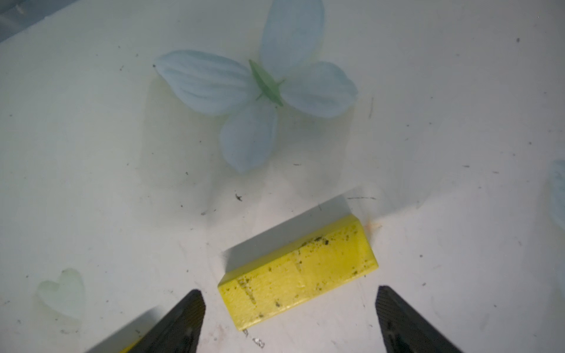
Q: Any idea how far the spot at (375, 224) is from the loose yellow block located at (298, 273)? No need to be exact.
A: 6 cm
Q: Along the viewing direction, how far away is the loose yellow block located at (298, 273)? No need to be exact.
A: 12 cm
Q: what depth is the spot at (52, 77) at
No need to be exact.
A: 13 cm
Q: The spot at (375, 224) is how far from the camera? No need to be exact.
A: 13 cm
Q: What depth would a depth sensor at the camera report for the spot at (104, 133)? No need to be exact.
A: 13 cm
